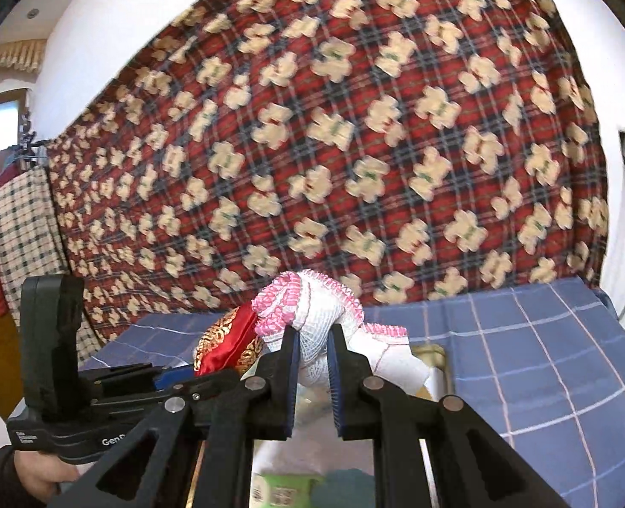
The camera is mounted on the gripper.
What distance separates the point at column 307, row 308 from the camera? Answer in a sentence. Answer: The camera is separated from the point at column 307, row 308 by 12.1 cm.
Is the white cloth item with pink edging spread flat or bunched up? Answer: Bunched up
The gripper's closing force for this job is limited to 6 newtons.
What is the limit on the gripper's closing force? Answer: The closing force is limited to 6 newtons.
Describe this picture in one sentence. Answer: A black gripper is in front of a bundle of white and pink cloth and a shiny red and gold item, with a blue checked cloth and a red plaid teddy bear fabric behind them.
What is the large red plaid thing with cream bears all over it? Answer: It is a big piece of fabric hung up against the wall.
